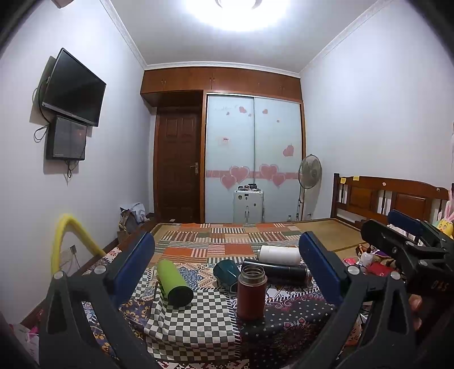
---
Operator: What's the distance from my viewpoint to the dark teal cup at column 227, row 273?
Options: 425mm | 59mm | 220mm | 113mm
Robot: 425mm
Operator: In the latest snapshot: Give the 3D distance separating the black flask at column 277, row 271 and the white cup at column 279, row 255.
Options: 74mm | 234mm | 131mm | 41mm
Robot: 74mm
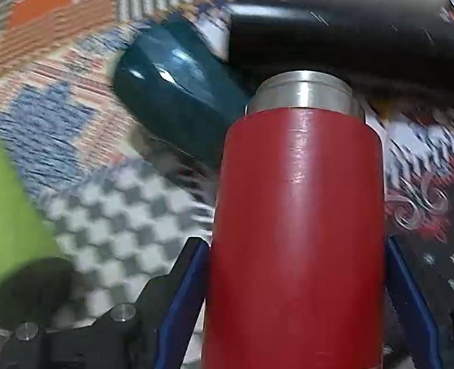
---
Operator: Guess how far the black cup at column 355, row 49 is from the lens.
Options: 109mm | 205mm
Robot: 205mm
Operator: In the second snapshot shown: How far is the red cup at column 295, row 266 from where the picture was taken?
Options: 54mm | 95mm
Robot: 95mm
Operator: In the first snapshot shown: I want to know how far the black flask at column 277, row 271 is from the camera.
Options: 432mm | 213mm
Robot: 432mm
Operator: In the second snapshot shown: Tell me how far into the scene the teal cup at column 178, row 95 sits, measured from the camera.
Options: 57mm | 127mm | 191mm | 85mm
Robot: 191mm
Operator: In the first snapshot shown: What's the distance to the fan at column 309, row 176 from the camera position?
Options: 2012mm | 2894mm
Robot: 2012mm
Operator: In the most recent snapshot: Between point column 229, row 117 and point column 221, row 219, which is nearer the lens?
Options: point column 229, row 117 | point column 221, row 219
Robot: point column 221, row 219
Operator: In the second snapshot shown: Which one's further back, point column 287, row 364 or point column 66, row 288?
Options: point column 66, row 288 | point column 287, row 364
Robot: point column 66, row 288
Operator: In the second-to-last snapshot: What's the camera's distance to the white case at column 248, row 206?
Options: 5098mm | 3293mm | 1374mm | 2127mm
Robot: 2127mm
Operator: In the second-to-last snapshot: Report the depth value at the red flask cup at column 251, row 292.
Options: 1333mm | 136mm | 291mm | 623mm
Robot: 291mm
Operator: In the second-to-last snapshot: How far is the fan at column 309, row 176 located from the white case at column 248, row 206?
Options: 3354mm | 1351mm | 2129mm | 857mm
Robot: 857mm
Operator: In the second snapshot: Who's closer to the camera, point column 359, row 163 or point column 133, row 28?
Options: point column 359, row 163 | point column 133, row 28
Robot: point column 359, row 163
